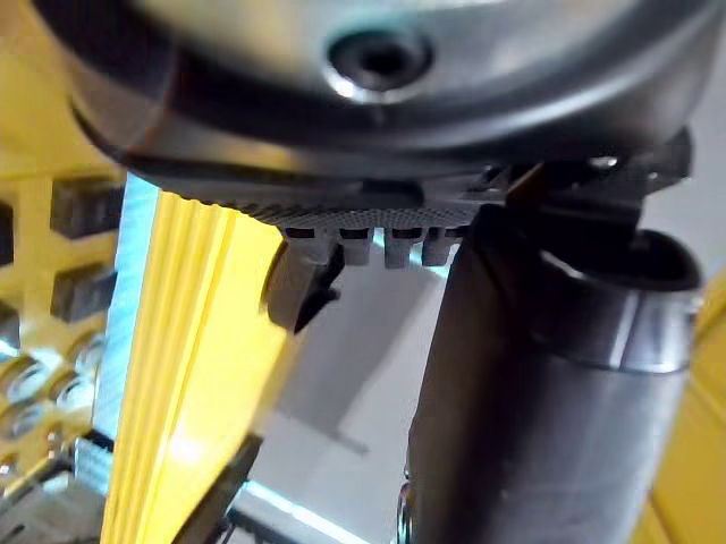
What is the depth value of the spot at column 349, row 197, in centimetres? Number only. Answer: 6.1
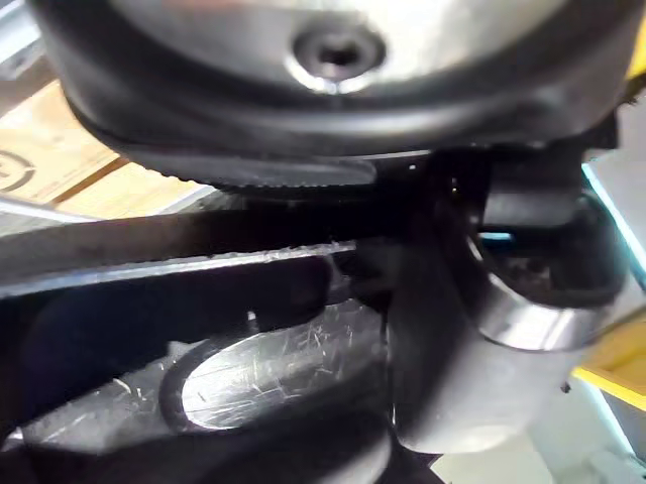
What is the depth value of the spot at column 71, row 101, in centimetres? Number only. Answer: 5.7
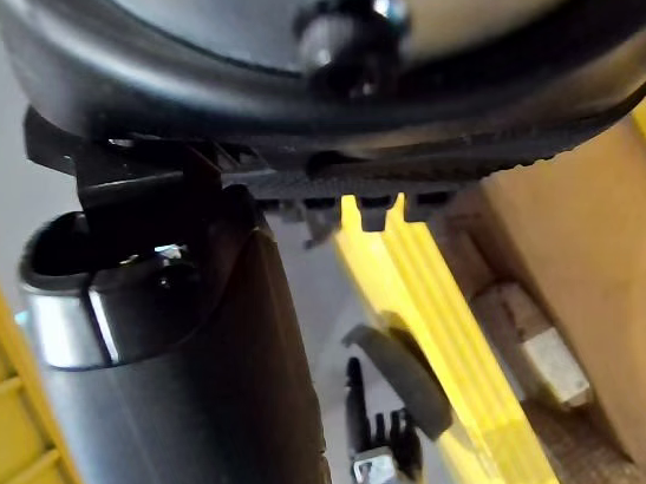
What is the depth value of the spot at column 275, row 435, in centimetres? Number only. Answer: 6.7
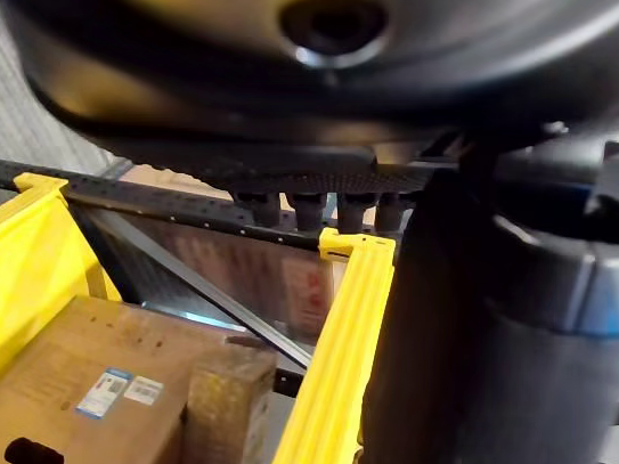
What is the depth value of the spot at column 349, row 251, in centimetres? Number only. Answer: 41.5
